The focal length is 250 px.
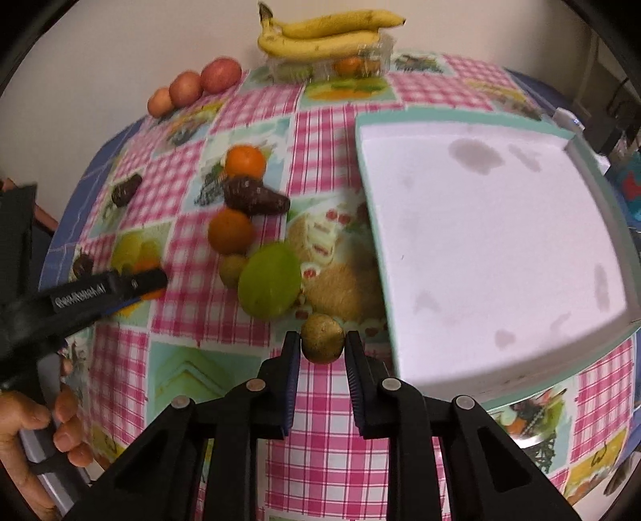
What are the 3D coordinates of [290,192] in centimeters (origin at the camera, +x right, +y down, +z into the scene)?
(-2.5, -7.2, 20.6)

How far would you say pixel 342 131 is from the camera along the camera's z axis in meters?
0.220

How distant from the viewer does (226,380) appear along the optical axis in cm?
15.8

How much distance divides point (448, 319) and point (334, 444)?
11.0cm

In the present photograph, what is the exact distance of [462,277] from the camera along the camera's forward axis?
0.149 meters

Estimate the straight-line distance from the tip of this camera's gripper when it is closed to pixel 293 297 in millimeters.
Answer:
37

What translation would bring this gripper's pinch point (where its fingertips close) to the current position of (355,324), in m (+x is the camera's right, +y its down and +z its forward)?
(0.023, -0.004, 0.028)

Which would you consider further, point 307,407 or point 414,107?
point 414,107

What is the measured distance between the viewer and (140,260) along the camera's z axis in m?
0.220

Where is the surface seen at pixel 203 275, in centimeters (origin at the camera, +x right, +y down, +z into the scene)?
(-9.9, 0.1, 19.4)

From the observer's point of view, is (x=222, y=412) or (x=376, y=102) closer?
(x=222, y=412)

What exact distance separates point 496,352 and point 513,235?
9.3 cm

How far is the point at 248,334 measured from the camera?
0.169 metres

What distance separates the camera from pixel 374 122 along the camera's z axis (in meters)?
0.188

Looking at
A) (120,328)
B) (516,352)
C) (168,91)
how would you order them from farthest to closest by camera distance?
(168,91) > (120,328) > (516,352)

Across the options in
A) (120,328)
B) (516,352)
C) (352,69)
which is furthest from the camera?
(352,69)

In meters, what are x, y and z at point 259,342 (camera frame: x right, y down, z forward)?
(-0.042, 0.047, 0.165)

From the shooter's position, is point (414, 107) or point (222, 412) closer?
point (222, 412)

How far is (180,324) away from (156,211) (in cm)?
15.6

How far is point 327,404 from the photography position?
14.2cm

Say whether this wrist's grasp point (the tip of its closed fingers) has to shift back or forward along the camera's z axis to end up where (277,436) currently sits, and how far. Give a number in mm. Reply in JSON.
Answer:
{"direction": "back", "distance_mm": 68}

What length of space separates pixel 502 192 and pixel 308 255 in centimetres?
17.9

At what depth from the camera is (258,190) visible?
181mm

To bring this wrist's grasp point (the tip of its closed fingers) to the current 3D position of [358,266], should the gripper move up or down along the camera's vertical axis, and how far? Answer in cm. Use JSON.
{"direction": "up", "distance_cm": 4.3}

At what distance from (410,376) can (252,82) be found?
1.573 ft

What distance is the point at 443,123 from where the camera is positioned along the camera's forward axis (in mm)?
181

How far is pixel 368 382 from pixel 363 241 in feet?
0.388
